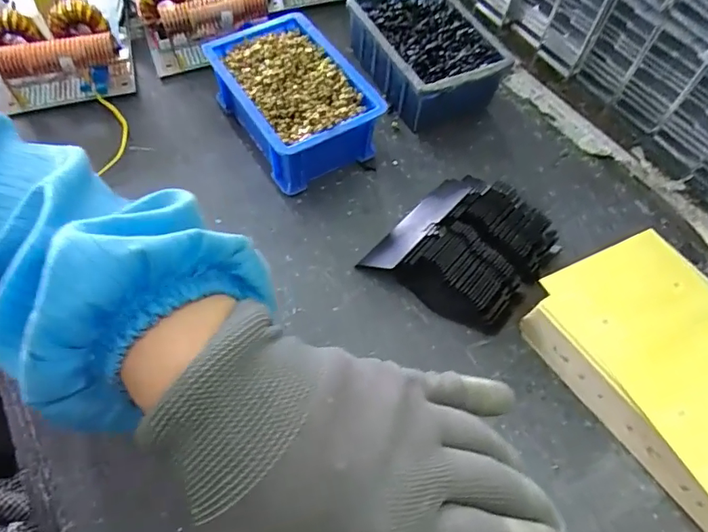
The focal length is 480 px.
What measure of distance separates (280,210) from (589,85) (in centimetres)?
34.3

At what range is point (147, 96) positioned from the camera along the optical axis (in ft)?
1.493

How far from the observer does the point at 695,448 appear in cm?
28.8

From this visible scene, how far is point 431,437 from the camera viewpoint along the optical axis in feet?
0.631

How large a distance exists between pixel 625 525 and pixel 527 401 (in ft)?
0.282

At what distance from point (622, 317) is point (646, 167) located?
0.198 m

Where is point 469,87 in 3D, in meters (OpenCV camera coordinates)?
(0.099, -0.155, 0.435)

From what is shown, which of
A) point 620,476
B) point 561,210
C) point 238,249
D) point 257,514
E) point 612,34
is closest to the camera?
point 257,514

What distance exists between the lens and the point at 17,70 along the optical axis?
410 millimetres

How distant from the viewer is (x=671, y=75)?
45.0 cm

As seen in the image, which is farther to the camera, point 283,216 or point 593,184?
point 593,184

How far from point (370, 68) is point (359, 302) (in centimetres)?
24.7

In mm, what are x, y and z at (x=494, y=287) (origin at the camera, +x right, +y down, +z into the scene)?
(97, 15, 345)

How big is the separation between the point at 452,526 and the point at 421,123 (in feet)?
1.161

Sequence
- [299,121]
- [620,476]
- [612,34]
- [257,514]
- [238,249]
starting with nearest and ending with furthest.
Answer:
[257,514] < [238,249] < [620,476] < [299,121] < [612,34]

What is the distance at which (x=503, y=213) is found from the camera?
0.376 metres

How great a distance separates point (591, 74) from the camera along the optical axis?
504 mm

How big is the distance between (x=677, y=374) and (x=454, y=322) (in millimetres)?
135

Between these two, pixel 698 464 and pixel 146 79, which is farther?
pixel 146 79

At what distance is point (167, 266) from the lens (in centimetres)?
17.4

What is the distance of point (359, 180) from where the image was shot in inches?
16.56

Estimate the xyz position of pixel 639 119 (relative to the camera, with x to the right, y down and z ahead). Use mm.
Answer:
(269, -139, 483)

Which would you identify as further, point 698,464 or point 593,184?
point 593,184
